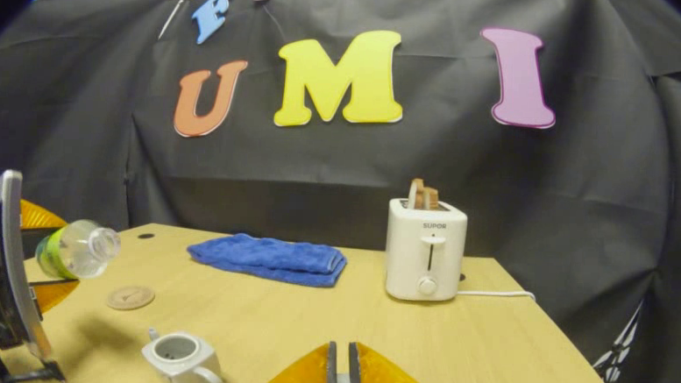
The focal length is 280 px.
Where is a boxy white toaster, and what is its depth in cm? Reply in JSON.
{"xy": [423, 251], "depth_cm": 40.8}
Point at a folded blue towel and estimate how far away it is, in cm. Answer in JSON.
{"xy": [266, 259], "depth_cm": 54.9}
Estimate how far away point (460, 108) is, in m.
0.53
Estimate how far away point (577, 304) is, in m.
0.49
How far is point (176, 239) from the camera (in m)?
0.71
